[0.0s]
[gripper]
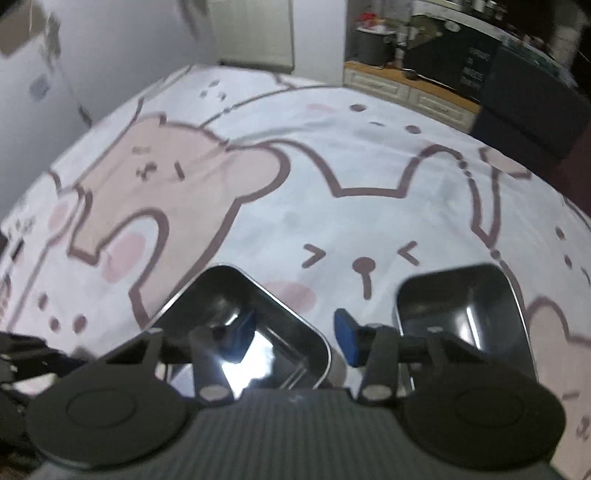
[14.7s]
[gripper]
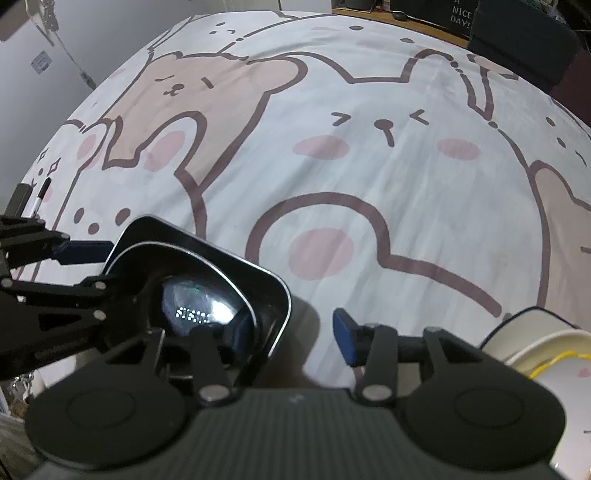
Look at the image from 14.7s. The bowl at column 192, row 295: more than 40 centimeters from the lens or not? No
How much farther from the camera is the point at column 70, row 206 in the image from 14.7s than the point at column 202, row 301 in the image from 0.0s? 7.6 centimeters
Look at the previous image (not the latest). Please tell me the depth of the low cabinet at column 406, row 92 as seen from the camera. 158.6 centimeters
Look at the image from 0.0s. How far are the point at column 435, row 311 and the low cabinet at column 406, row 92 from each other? 192.2 centimeters
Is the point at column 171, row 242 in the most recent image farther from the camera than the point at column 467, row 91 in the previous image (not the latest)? No
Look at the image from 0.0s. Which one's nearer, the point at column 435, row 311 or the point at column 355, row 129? The point at column 435, row 311
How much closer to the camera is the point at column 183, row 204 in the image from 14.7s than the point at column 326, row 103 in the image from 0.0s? 13.7 centimeters
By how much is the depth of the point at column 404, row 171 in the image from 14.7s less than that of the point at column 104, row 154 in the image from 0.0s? 12.3 centimeters
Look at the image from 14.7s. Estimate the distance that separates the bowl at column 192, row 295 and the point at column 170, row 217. 10.6 centimeters
